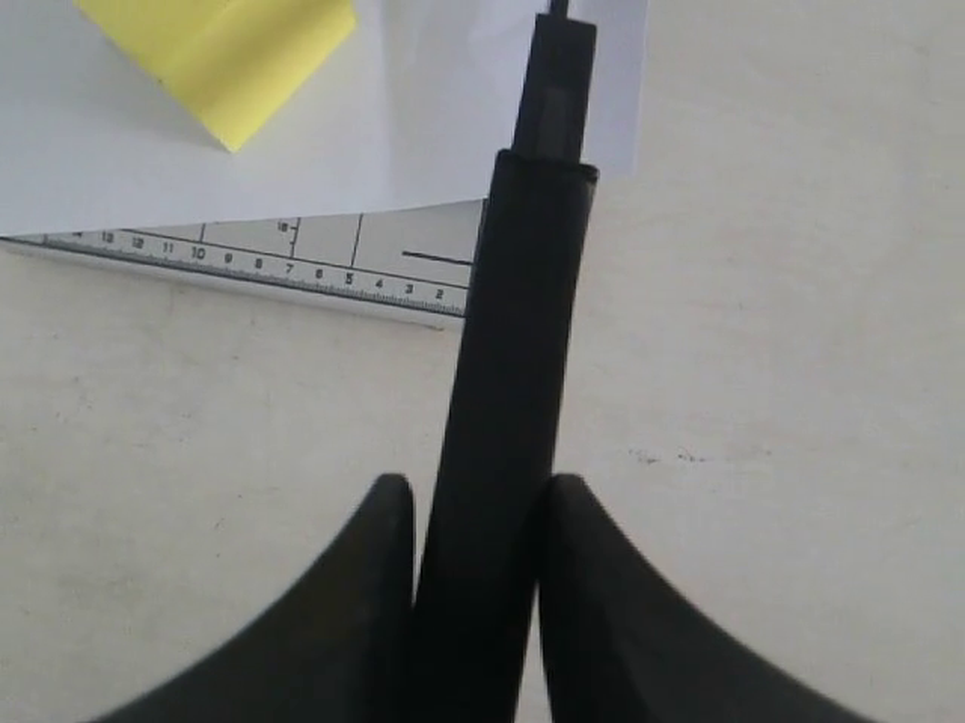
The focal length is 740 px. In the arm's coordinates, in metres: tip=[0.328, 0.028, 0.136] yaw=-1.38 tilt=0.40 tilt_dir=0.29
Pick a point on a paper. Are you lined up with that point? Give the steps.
Paper: pixel (400, 124)
Spot straight below the gripper: (475, 531)
Offset right in the image ≈ -0.030 m
Offset up in the image ≈ 0.108 m
Image right, in the arm's axes = (cos(yaw), sin(yaw)) = (cos(-1.38), sin(-1.38)) = (0.190, -0.982)
Image up, in the arm's axes = (-sin(yaw), cos(yaw)) = (0.982, 0.190)
Move = offset right × image right + offset up × image up = -0.030 × (0.190, -0.982) + 0.108 × (0.982, 0.190) = (0.100, 0.050) m
Target = tip + move = (0.328, 0.028) + (0.100, 0.050) = (0.428, 0.078) m
Distance to move = √(0.100² + 0.050²) = 0.112 m
Lined up (within 0.02 m)? 0.112 ≥ 0.02, so no
